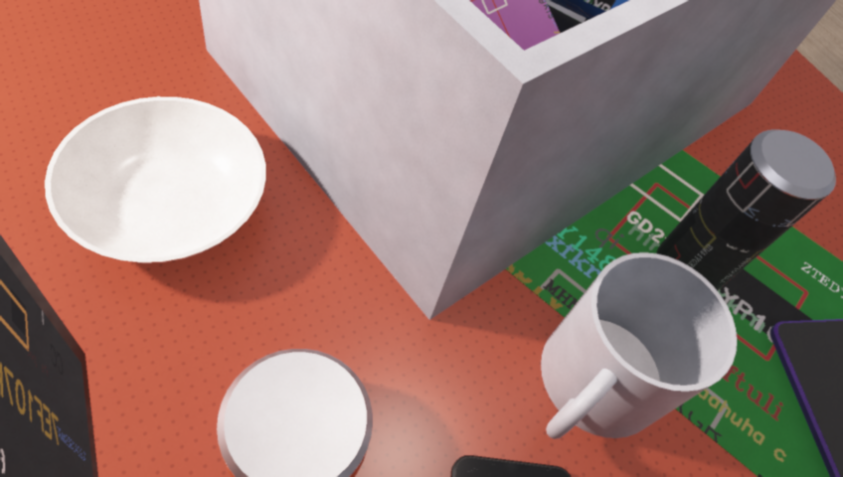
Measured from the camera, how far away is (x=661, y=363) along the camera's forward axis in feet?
1.437

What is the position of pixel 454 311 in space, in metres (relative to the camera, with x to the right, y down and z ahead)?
(0.023, 0.050, 0.448)

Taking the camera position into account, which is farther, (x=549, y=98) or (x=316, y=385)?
(x=316, y=385)

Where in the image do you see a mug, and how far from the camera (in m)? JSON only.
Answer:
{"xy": [648, 334], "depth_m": 0.442}

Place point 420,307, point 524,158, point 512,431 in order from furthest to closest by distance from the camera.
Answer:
point 420,307
point 512,431
point 524,158

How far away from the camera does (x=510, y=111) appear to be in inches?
10.72

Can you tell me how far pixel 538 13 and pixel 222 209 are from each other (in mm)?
262

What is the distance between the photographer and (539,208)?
0.410 m

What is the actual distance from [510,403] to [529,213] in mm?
124

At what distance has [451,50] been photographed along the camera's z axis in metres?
0.284

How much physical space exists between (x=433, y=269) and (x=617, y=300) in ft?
0.424

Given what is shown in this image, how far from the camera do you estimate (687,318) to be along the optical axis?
40.5cm

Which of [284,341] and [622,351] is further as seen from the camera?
[622,351]

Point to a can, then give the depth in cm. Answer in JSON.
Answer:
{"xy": [295, 417], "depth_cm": 35.7}

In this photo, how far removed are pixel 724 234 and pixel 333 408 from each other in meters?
0.271

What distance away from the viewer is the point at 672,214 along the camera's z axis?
52.6cm

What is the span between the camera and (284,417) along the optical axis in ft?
1.168

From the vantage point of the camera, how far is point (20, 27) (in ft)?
1.716

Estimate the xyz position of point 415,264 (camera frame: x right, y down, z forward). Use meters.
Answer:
(-0.004, 0.017, 0.418)
